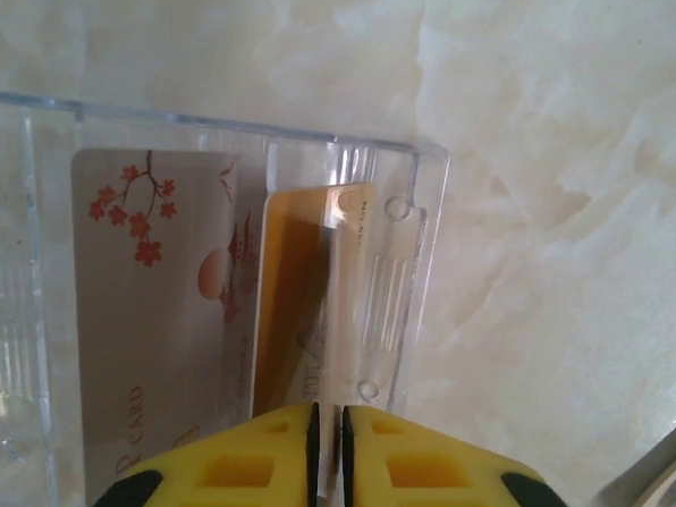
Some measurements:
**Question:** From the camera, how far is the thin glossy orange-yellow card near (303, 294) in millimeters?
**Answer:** 100

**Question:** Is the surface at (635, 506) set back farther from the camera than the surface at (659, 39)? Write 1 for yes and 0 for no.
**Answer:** 1

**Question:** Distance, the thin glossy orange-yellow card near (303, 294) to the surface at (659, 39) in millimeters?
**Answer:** 103

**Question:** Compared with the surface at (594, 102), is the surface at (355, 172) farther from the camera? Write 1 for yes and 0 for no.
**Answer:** 1

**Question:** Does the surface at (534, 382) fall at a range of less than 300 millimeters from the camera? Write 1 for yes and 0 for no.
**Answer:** 1

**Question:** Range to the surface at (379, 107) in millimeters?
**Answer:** 129

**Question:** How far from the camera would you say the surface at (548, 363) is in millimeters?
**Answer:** 130

